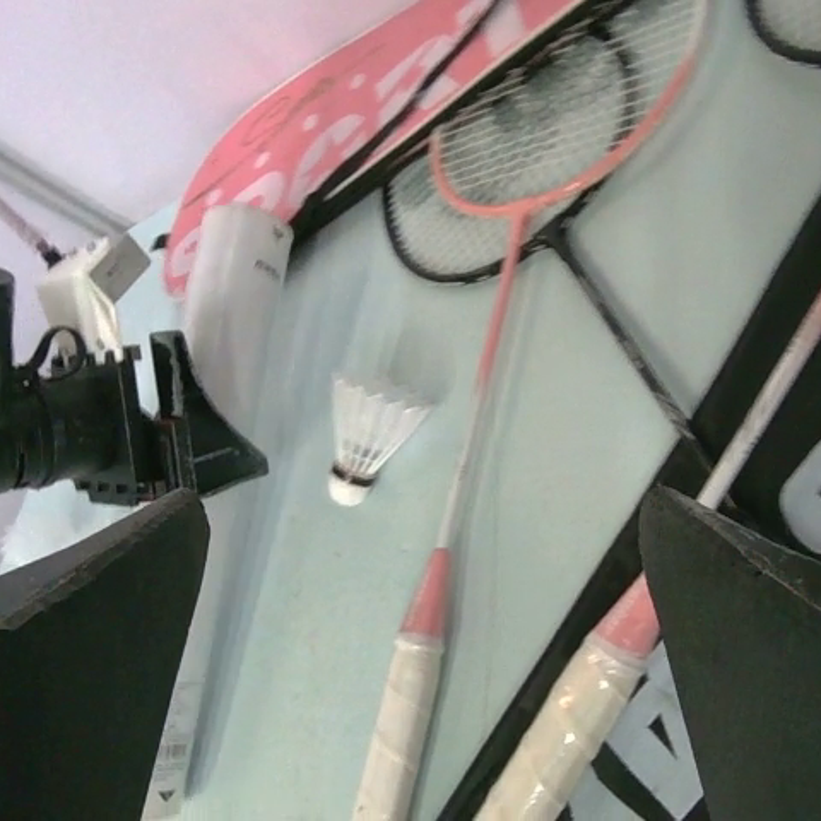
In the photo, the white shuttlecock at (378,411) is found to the left of the gripper.
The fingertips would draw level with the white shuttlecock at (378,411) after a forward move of 18.6 cm.
